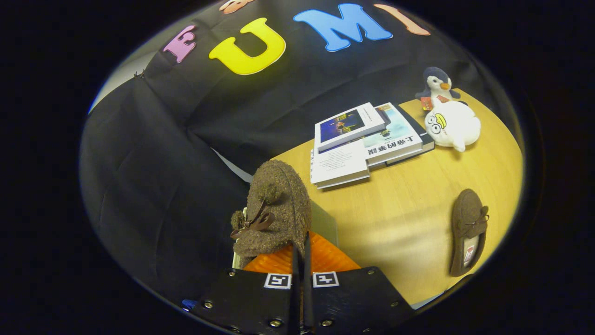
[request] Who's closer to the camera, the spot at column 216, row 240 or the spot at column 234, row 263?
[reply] The spot at column 234, row 263.
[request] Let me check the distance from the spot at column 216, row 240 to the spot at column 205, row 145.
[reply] Roughly 658 millimetres.
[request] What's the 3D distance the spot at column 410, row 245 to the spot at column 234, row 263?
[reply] Roughly 401 millimetres.
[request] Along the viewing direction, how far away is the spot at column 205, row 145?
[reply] Roughly 809 millimetres.
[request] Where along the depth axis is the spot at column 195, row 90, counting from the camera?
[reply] Roughly 536 millimetres.
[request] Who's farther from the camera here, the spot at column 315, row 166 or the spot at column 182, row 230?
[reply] The spot at column 182, row 230.
